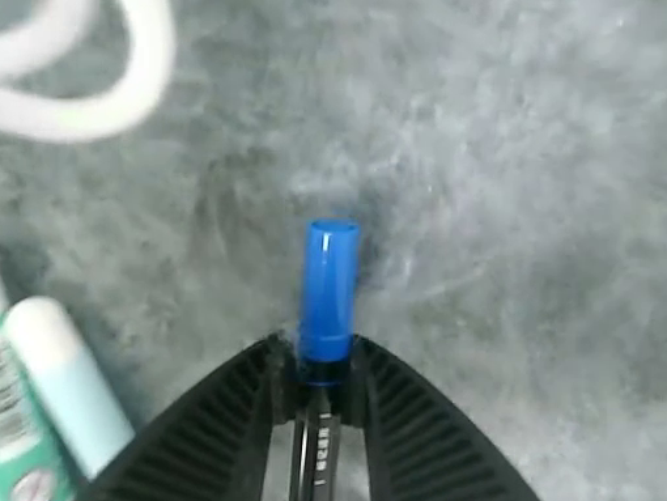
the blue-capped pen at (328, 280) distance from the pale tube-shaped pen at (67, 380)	2.5 inches
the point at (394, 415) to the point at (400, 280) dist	1.3 inches
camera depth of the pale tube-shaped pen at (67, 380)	5.1 inches
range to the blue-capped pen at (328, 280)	4.4 inches
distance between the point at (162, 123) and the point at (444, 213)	2.4 inches
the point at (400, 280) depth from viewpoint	5.0 inches
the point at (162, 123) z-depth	4.7 inches
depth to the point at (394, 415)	4.1 inches
